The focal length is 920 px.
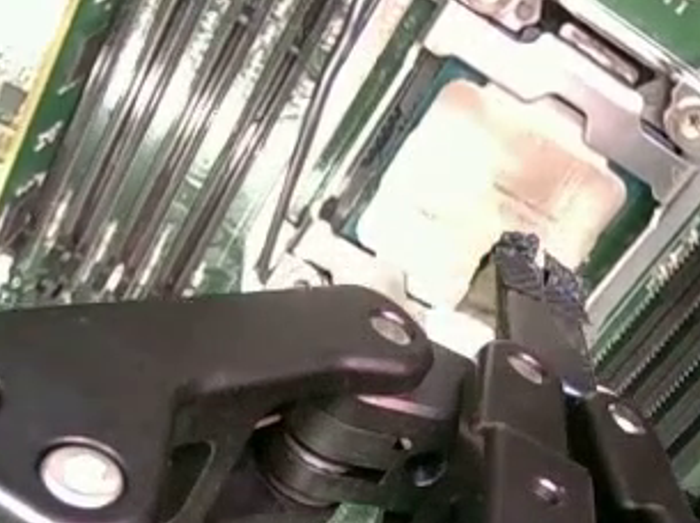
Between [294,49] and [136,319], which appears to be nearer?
[136,319]

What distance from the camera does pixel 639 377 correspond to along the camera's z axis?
20.2 cm

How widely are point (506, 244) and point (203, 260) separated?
6.9 cm

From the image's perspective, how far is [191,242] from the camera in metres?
0.192

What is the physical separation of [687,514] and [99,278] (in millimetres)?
133

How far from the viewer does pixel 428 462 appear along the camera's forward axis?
11.2 cm

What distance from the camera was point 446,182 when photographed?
0.178 m

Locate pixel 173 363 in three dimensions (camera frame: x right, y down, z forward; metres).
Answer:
(-0.017, 0.010, 0.088)

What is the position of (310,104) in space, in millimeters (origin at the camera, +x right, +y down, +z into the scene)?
(-7, -29, 178)

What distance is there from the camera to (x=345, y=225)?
0.606ft

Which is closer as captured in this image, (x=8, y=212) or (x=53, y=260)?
(x=8, y=212)

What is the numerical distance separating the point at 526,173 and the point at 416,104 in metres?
0.025

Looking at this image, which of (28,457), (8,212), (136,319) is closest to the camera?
(28,457)

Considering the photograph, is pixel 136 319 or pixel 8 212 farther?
pixel 8 212

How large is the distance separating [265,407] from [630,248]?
0.365 feet

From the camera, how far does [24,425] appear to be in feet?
0.239

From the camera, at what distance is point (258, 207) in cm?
18.8

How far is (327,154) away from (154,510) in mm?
118

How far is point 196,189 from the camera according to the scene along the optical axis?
0.612ft

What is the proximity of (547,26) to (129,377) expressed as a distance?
0.375 feet

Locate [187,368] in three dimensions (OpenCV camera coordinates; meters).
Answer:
(-0.015, 0.010, 0.089)

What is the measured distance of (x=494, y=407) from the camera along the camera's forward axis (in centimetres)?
10.4

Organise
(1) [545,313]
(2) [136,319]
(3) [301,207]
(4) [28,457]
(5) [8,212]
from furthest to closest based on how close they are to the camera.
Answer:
1. (3) [301,207]
2. (5) [8,212]
3. (1) [545,313]
4. (2) [136,319]
5. (4) [28,457]
